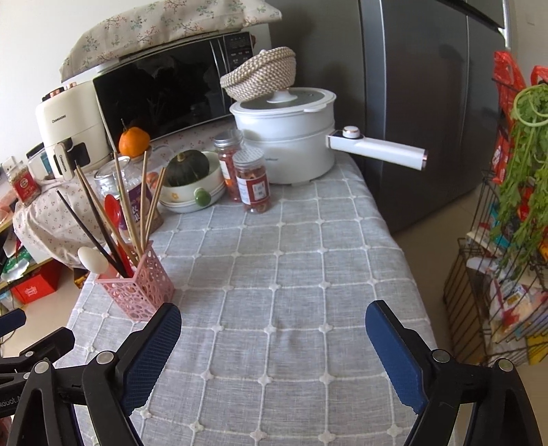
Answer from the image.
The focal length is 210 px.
Compare point (345, 84) with point (245, 378): which one is closer to the camera?
Options: point (345, 84) | point (245, 378)

point (245, 378)

If I drew a straight line from point (233, 305) to point (100, 246), how long would it be?
Options: 0.216 metres | 0.336 metres | 0.523 metres

0.216 metres

What depth would a depth sensor at the camera report for point (305, 169)?
Options: 0.320 metres | 0.531 metres

0.531 metres

How far off is point (100, 246) from whoever took this picture?
Options: 0.754 metres | 0.478 metres | 0.303 metres

0.303 metres

please estimate depth for point (376, 407)
Options: 0.600 metres | 0.208 metres | 0.122 metres | 0.353 metres

0.208 metres

Distance from point (305, 169) to point (345, 84)?
Options: 0.289 metres | 0.170 metres | 0.493 metres | 0.841 metres

0.289 metres

depth of point (211, 121)
Options: 0.976 metres | 0.470 metres | 0.677 metres

0.677 metres

Tell me how far it is between point (211, 121) and point (245, 378).
Options: 3.665 metres | 1.174 metres | 2.074 metres | 0.664 metres

0.664 metres

